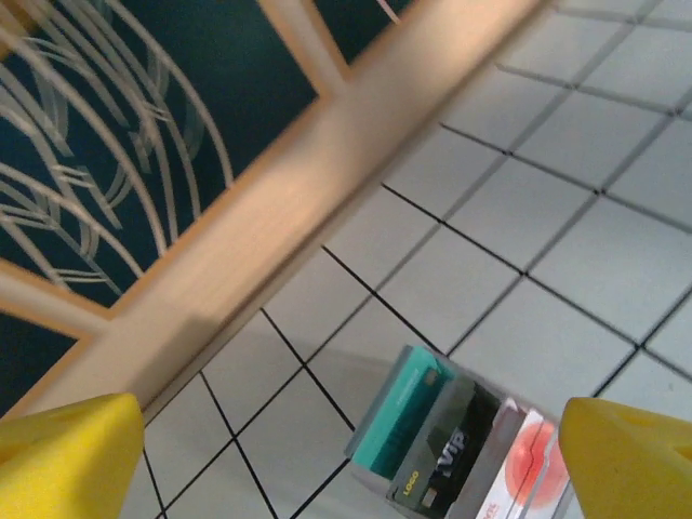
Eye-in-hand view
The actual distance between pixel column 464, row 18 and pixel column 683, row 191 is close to 0.304 m.
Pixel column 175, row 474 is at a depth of 0.433 m.
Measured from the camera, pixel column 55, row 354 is 0.421 m away.
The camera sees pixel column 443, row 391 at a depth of 0.285 m.
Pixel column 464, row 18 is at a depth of 0.493 m.
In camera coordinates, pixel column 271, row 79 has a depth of 0.405 m.
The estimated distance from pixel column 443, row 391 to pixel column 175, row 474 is 0.309 m.
